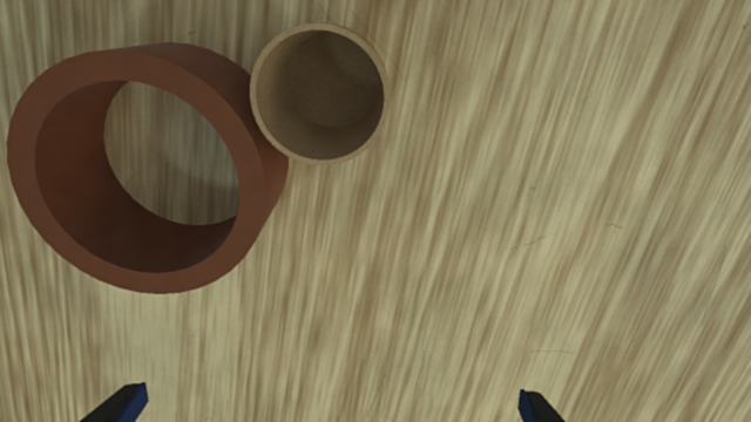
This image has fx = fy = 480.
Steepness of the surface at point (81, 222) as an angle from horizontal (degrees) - 90°
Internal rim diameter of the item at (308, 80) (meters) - 0.04m
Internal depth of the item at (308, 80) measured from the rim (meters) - 0.05m
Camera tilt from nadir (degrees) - 22°
